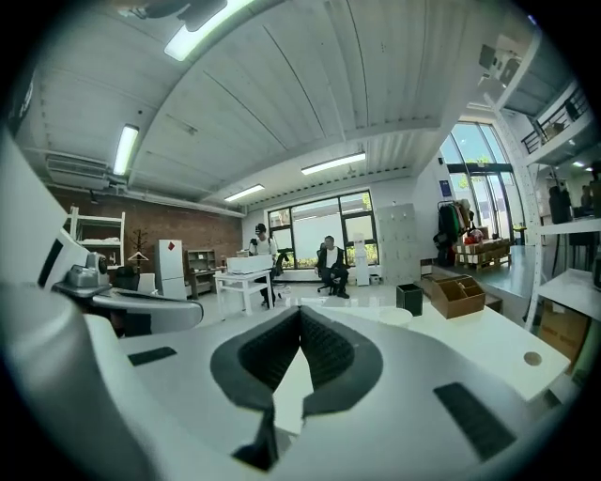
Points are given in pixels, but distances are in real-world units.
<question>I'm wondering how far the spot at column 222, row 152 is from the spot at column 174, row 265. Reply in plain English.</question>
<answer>Best guess: 2.53 metres.</answer>
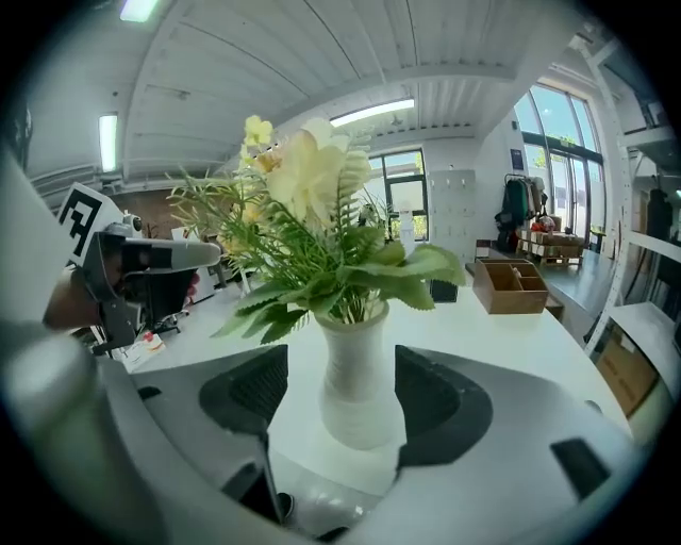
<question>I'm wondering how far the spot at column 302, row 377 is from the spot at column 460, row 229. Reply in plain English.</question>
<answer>Best guess: 3.37 metres.</answer>
